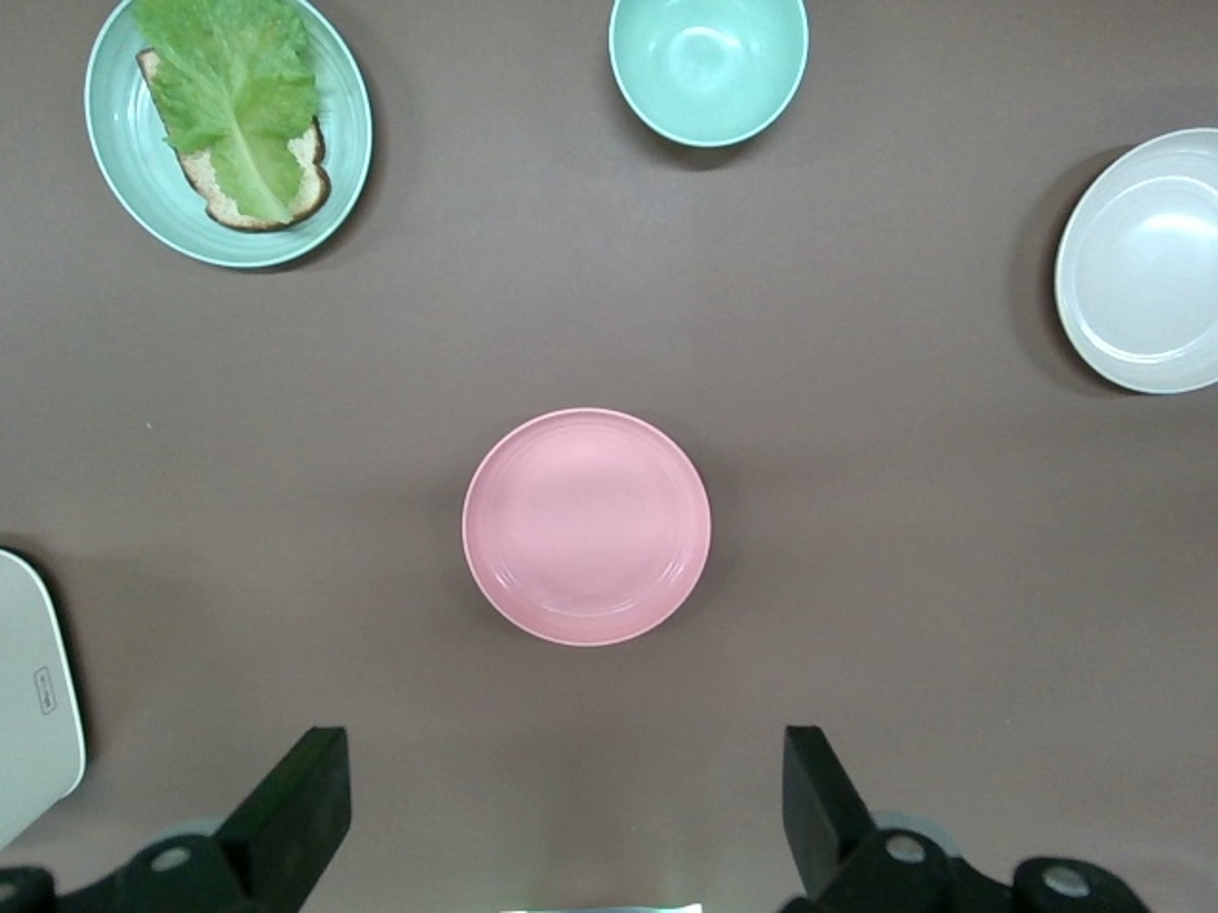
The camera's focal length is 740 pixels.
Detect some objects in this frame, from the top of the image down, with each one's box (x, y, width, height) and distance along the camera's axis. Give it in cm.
mint green plate: [84, 0, 289, 268]; 53.2 cm
mint green plate: [609, 0, 200, 146]; 53.3 cm
green lettuce leaf: [133, 0, 187, 223]; 50.5 cm
bread slice: [137, 48, 194, 184]; 53.4 cm
white plate: [1056, 129, 162, 265]; 56.6 cm
pink plate: [462, 409, 248, 238]; 60.8 cm
white plastic object: [0, 550, 86, 298]; 58.3 cm

